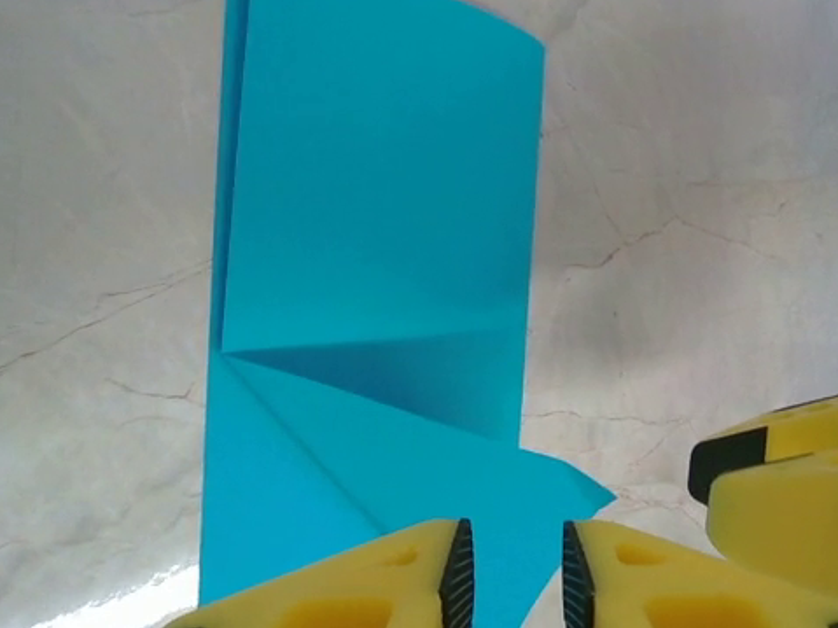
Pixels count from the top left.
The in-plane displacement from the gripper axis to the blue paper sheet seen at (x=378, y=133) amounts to 35 millimetres left and 31 millimetres up.
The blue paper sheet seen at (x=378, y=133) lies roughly 121 millimetres from the fingertips.
